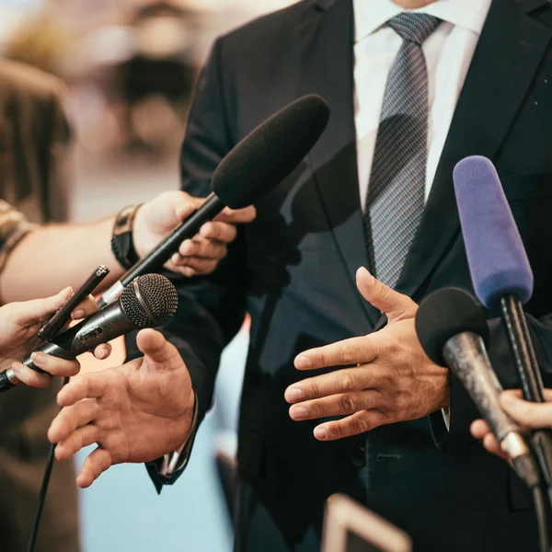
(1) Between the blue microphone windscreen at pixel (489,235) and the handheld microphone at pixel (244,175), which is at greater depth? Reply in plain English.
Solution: The more distant is the handheld microphone.
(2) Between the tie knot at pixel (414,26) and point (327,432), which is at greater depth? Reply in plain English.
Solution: The more distant is the tie knot at pixel (414,26).
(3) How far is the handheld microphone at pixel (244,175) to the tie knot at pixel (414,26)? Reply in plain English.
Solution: I get 30.1 centimetres.
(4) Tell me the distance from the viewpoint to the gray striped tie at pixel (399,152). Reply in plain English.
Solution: About 110.5 centimetres.
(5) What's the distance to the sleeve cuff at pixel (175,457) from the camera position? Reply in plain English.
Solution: I'd estimate 106.0 centimetres.
